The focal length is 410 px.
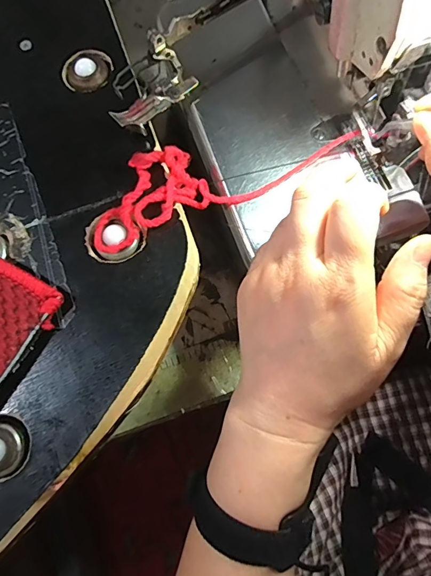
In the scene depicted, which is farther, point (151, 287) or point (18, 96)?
point (18, 96)

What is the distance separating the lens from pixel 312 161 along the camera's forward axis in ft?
0.852

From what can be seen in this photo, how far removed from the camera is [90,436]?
0.701ft

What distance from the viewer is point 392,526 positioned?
1.464 ft

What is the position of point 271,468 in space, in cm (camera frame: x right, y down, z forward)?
(2.9, 9.3, 21.1)

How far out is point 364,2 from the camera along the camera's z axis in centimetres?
19.6

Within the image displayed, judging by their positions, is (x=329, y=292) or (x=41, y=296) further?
(x=41, y=296)

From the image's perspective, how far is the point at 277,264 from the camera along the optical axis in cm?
20.5

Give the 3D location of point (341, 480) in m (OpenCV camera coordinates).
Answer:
(0.150, 0.228, 0.487)

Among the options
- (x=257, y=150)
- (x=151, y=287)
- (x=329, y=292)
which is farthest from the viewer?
(x=257, y=150)

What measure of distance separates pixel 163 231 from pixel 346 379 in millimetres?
131

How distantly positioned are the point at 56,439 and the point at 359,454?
41.5 cm

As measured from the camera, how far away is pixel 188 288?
236mm

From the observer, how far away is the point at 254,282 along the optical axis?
21.4 centimetres

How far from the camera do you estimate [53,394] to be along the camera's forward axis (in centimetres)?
22.1

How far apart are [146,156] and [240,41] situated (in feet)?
0.381

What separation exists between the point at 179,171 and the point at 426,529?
44.5 centimetres

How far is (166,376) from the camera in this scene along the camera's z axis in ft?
1.073

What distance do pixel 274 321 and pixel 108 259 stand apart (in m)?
0.106

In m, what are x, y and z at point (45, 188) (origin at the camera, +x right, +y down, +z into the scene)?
(-0.106, -0.062, 0.255)

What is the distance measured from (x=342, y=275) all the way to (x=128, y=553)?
1116mm

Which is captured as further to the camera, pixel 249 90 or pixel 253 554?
pixel 249 90

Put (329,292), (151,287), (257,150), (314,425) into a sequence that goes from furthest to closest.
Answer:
(257,150)
(151,287)
(314,425)
(329,292)
